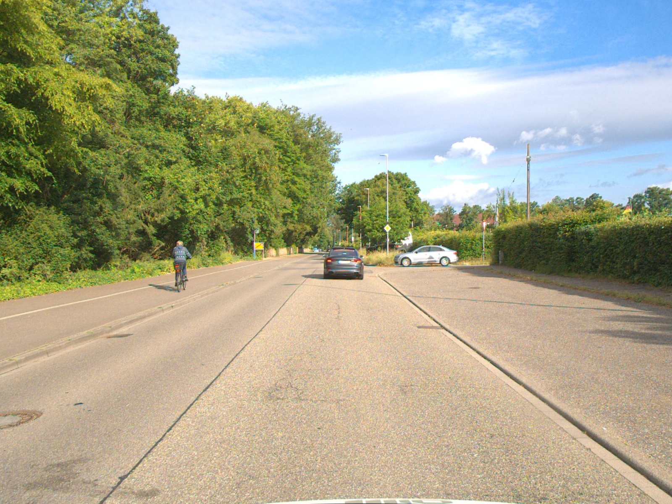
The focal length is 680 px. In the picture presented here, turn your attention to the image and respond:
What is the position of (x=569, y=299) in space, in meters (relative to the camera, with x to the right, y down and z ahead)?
(6.28, 1.22, 18.01)

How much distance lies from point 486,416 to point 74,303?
15576 mm

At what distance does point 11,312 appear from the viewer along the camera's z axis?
54.3ft

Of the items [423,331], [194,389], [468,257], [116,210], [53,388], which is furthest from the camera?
[468,257]

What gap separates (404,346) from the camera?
35.9 ft

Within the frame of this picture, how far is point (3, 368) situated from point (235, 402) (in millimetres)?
4448

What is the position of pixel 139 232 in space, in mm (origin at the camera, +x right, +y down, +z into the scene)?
(-9723, -949, 33943)

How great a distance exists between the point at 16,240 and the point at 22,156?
2.54 m

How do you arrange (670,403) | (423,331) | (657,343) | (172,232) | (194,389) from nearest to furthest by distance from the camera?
(670,403) → (194,389) → (657,343) → (423,331) → (172,232)

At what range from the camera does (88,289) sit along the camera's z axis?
2430 centimetres

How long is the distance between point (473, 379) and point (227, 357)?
143 inches

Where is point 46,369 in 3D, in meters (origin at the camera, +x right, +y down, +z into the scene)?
(-4.12, 1.59, 9.86)

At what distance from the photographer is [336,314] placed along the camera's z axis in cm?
1623

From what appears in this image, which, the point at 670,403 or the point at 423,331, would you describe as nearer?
the point at 670,403

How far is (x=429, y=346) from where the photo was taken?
36.2ft

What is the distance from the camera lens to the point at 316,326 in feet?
45.3

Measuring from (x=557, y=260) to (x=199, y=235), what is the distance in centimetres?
2375

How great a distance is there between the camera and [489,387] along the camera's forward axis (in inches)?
303

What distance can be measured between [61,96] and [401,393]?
16508 mm

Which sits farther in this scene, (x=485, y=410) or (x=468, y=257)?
(x=468, y=257)

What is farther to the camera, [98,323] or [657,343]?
[98,323]

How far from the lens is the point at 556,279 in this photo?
83.3 ft

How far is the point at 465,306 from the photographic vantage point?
17530mm
